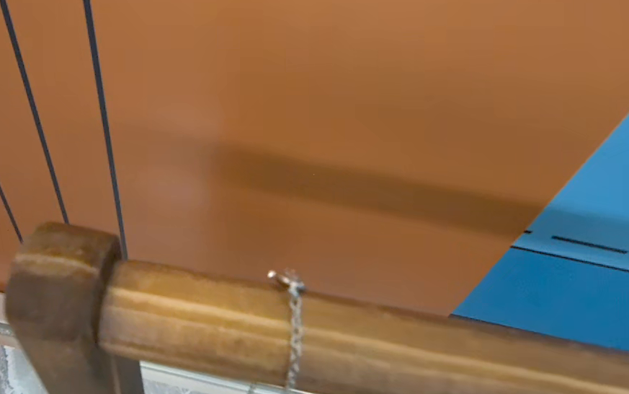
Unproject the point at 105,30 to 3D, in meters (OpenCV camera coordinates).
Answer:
(-0.082, -0.060, 0.186)

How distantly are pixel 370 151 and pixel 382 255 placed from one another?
0.223ft

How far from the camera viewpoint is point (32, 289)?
2.81 inches

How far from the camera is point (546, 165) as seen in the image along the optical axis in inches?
8.69

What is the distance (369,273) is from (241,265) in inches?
2.96

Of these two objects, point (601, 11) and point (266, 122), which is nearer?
point (601, 11)

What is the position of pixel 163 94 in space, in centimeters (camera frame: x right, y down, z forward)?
(-6.6, -4.1, 20.6)

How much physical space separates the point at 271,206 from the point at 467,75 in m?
0.103

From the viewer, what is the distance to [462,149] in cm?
21.7

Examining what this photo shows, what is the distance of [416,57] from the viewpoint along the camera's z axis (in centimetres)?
19.0

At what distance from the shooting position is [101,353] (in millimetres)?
79

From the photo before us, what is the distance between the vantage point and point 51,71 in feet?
0.654

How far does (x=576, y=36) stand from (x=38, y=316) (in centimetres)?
18.1

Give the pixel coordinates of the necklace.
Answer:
[295,328]

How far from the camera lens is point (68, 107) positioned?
0.213 m

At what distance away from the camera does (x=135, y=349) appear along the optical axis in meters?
0.078

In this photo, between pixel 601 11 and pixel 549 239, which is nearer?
pixel 601 11

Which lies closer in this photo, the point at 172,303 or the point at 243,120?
the point at 172,303
